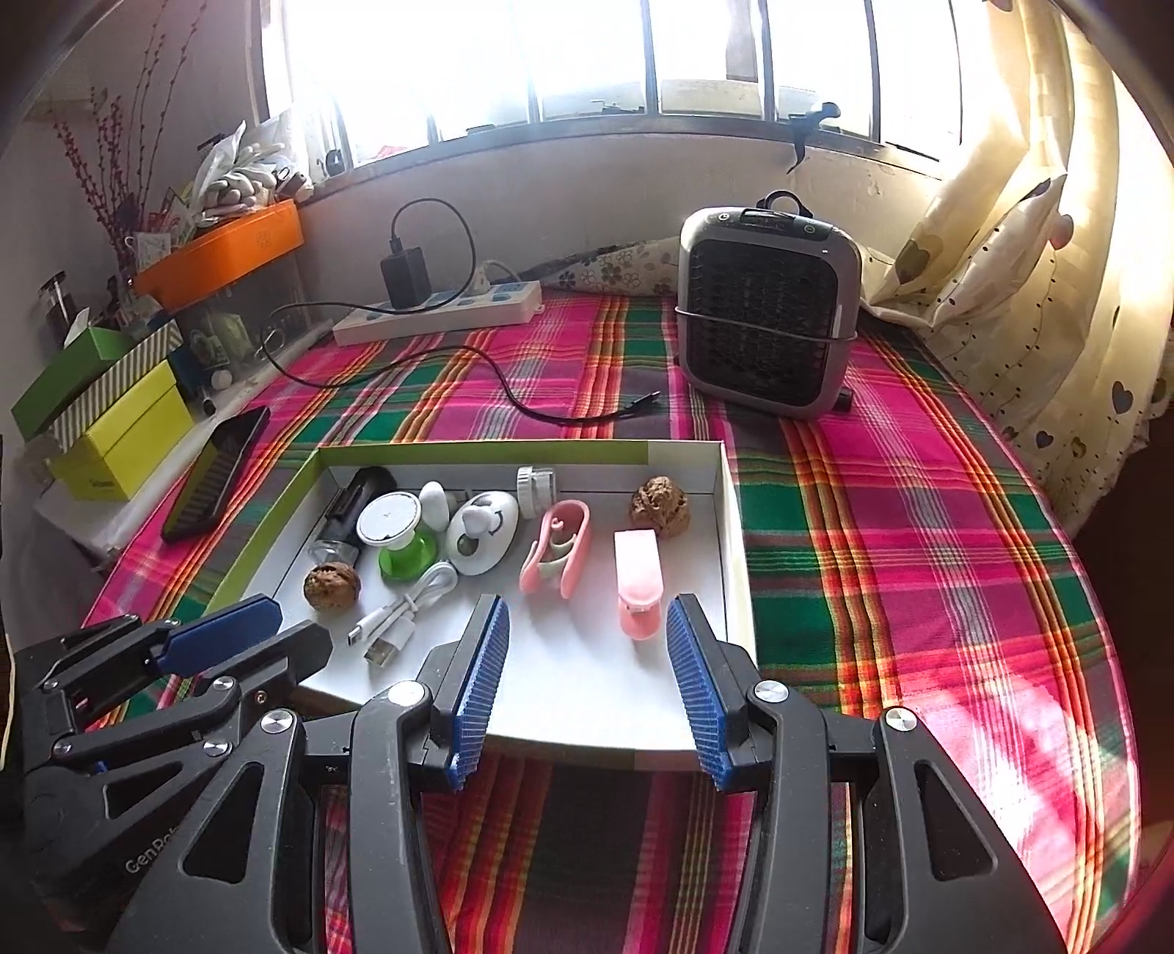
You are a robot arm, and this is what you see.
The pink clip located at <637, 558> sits 7.1 inches from the camera.
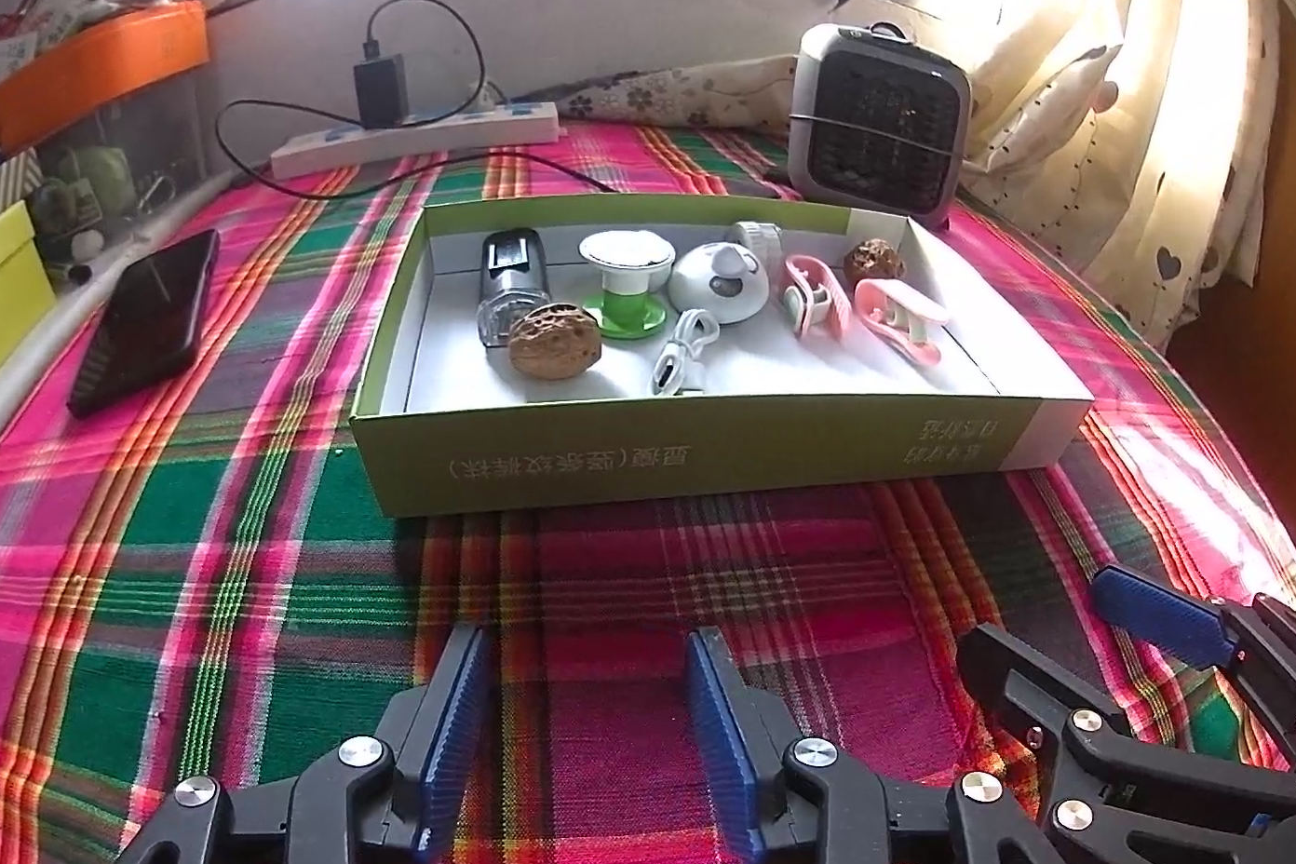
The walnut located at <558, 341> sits 6.6 inches from the camera.
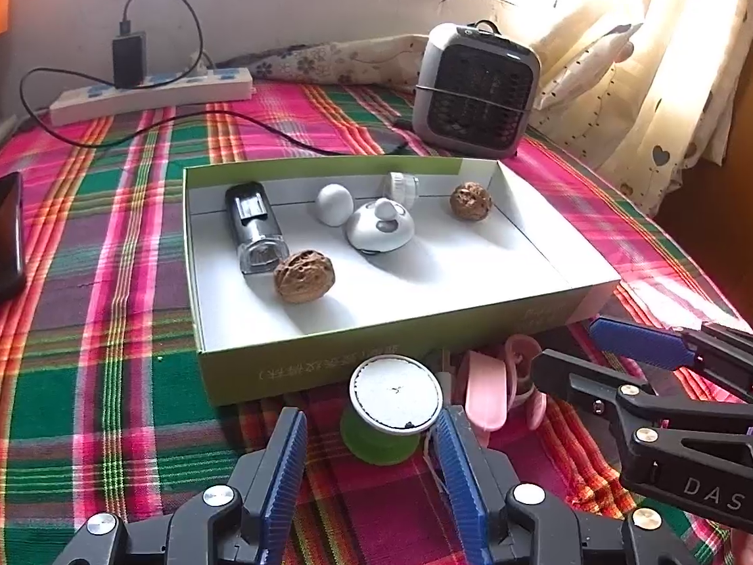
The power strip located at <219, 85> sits 15.3 inches from the camera.
